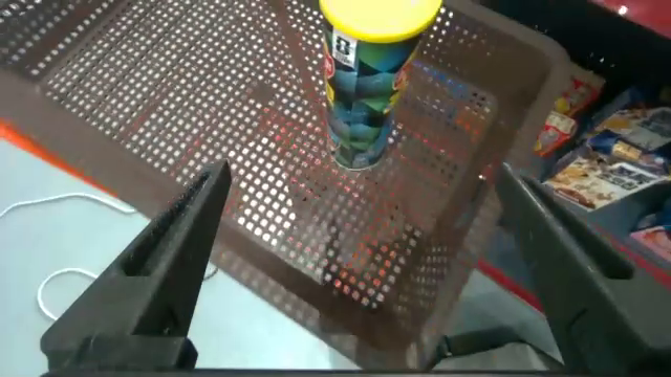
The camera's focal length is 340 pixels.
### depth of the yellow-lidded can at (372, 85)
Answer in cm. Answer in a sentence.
Looking through the camera, the yellow-lidded can at (372, 85) is about 24.6 cm away.

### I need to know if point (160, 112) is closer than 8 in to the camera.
nope

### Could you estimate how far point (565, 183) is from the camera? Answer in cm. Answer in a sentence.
From the viewpoint of this photo, point (565, 183) is 63.6 cm away.

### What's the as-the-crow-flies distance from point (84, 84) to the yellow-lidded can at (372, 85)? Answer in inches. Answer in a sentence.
In the real scene, point (84, 84) and the yellow-lidded can at (372, 85) are separated by 14.6 in, point to point.

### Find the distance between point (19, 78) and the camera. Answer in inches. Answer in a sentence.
Point (19, 78) lies at roughly 15.0 in from the camera.

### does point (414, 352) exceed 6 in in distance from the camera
yep

